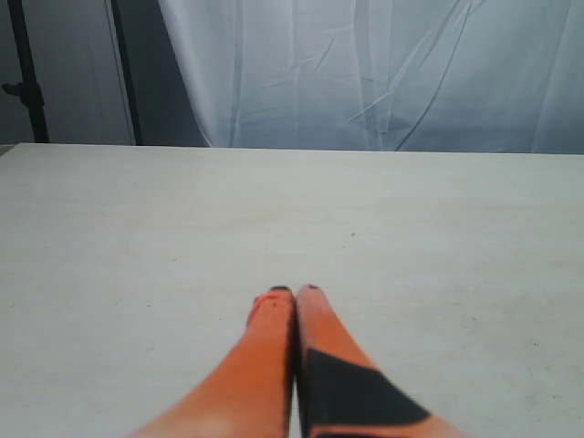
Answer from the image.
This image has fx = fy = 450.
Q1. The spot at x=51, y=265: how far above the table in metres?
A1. ~0.000 m

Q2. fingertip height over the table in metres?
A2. ~0.186 m

